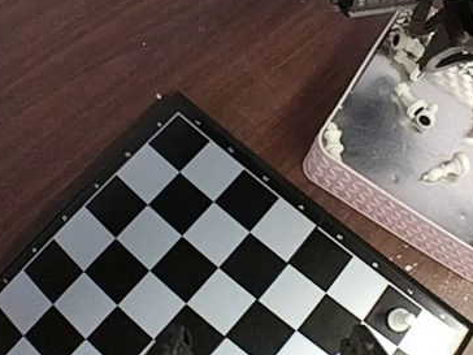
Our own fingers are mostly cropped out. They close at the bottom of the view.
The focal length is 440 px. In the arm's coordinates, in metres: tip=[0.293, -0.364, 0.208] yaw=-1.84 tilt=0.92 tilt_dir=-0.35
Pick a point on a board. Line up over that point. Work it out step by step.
Board: pixel (189, 233)
Going straight down, the gripper lands at: (237, 340)
Error right in the image ~ -0.034 m
Error up in the image ~ 0.070 m
Image right, in the arm's axes = (cos(yaw), sin(yaw)) = (cos(-1.84), sin(-1.84)) = (-0.266, -0.964)
Image up, in the arm's axes = (-sin(yaw), cos(yaw)) = (0.964, -0.266)
Move = error right * image right + error up * image up = -0.034 * (-0.266, -0.964) + 0.070 * (0.964, -0.266) = (0.077, 0.014) m
Goal = tip + move = (0.293, -0.364) + (0.077, 0.014) = (0.370, -0.350) m
Distance to move = sqrt(0.077**2 + 0.014**2) = 0.078 m
Lined up already (within 0.02 m)? 0.078 >= 0.02, so no
